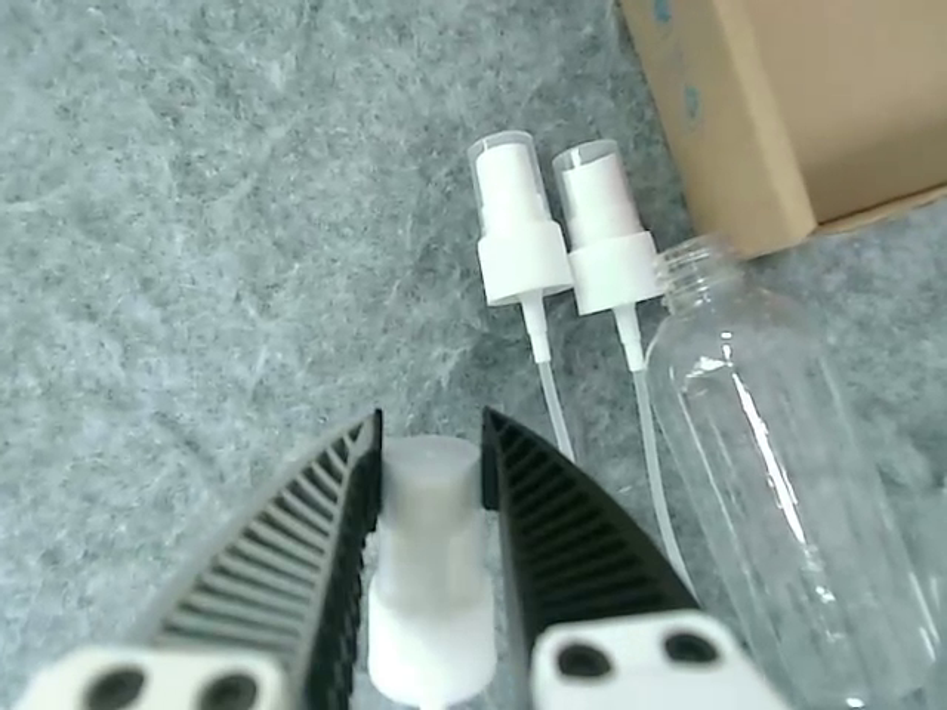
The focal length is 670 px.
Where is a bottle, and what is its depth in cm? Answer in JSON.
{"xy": [793, 514], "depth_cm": 17.2}
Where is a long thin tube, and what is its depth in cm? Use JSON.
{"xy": [554, 406], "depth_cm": 17.4}
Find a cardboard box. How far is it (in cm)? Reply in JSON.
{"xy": [804, 107], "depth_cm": 17.1}
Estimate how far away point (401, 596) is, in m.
0.128
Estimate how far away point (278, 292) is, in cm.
17.6
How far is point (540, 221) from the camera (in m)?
0.160
